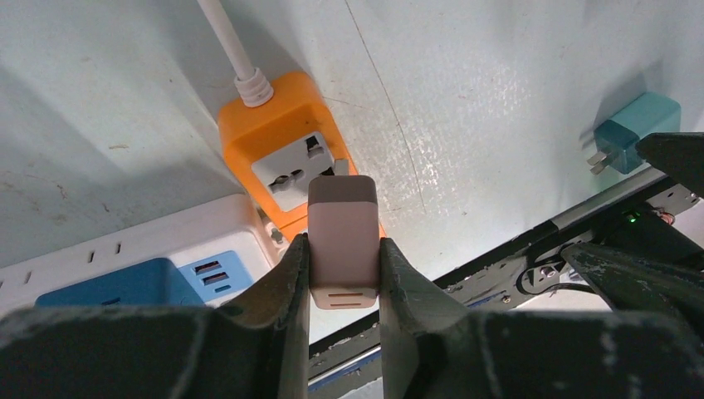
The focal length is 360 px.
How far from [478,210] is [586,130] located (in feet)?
0.32

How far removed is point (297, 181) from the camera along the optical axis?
165 millimetres

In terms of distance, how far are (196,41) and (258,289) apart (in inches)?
4.27

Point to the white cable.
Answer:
[229, 46]

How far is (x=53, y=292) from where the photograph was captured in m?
0.16

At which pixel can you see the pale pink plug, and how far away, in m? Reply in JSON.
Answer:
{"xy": [341, 236], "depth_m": 0.129}

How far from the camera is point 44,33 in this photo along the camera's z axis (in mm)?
126

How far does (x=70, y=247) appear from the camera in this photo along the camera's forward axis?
0.593ft

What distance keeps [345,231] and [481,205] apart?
0.18 metres

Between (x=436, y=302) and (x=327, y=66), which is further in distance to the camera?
(x=327, y=66)

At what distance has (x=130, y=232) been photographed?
0.18 meters

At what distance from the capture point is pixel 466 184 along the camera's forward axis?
255 mm

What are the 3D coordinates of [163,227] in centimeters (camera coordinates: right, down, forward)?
(-9.7, 1.4, 18.1)

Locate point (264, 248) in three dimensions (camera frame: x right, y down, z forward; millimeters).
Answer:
(-48, 25, 191)

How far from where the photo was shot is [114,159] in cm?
16.2

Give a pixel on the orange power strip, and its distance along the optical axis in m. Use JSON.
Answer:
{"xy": [275, 125], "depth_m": 0.145}

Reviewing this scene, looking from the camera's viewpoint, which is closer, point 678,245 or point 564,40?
point 564,40

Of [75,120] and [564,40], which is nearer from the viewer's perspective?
[75,120]

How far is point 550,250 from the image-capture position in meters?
0.34

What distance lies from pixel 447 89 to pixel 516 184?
0.12 m
